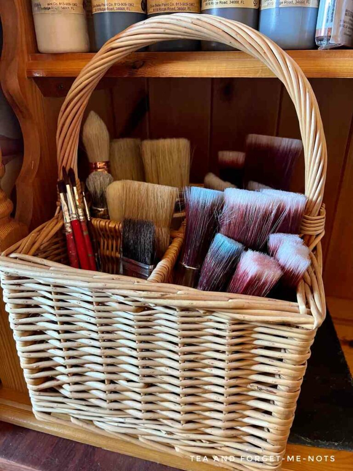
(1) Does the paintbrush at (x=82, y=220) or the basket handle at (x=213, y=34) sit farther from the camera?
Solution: paintbrush
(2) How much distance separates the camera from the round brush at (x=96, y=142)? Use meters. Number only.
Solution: 0.576
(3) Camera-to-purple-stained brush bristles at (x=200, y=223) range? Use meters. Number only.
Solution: 0.494
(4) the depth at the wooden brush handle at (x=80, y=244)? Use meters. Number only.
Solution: 0.525
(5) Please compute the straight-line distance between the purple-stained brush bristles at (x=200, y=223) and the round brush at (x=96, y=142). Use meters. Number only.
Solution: 0.168
